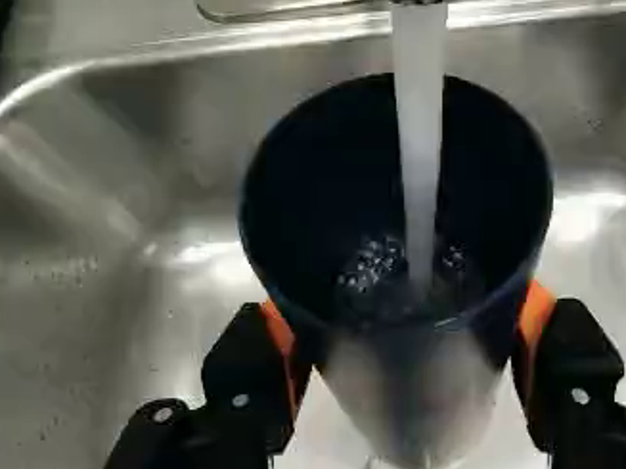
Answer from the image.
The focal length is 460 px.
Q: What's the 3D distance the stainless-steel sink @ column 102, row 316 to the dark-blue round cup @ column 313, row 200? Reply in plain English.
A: About 304 millimetres.
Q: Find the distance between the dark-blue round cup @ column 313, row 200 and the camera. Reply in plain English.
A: The dark-blue round cup @ column 313, row 200 sits about 147 millimetres away.
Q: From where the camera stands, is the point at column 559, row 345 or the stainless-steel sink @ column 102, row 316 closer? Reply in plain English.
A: the point at column 559, row 345
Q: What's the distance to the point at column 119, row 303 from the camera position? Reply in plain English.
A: I'd estimate 422 millimetres.
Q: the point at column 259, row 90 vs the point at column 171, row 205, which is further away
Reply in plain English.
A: The point at column 171, row 205, by depth.
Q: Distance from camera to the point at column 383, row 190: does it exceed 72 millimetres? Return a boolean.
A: True
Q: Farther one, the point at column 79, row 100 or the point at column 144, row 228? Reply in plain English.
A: The farther one is the point at column 144, row 228.
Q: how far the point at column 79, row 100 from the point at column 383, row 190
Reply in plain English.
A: Around 260 millimetres.
